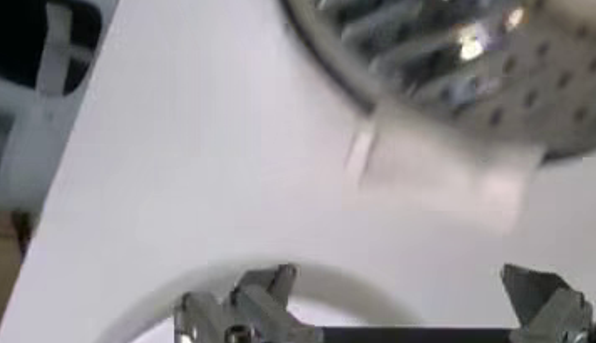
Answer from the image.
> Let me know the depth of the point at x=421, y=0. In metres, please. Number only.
0.321
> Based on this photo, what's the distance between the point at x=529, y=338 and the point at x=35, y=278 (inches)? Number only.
16.0
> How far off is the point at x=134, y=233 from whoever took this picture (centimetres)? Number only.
46.1
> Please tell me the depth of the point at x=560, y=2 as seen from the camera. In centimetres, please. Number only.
31.2
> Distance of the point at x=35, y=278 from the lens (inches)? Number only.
18.1
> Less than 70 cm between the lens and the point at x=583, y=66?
Yes
